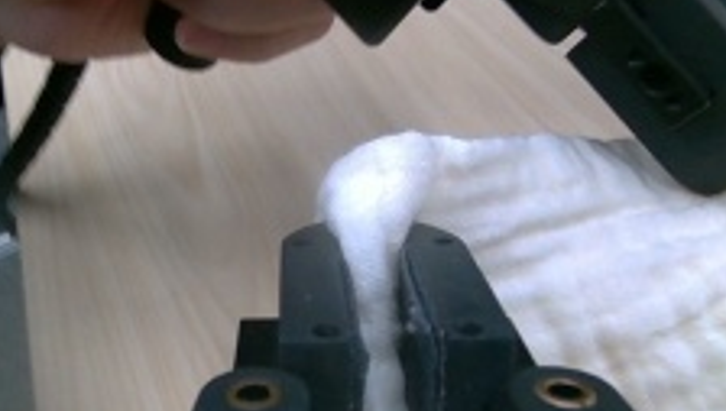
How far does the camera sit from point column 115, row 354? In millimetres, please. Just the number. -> 215
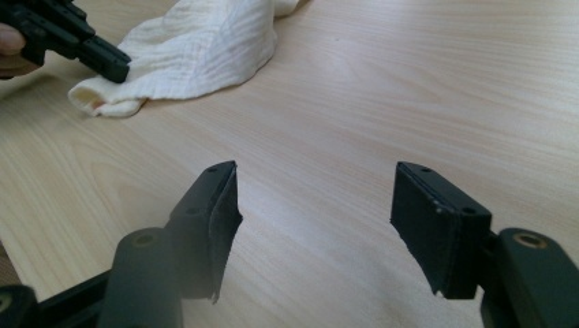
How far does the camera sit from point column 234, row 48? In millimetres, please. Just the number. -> 254
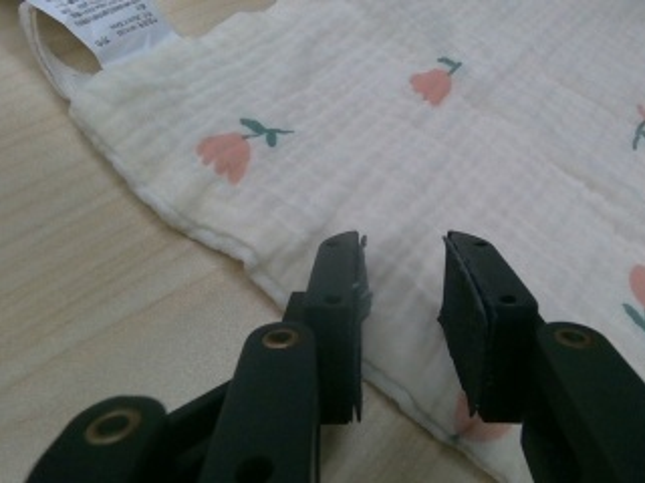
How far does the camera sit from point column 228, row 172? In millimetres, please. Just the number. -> 127
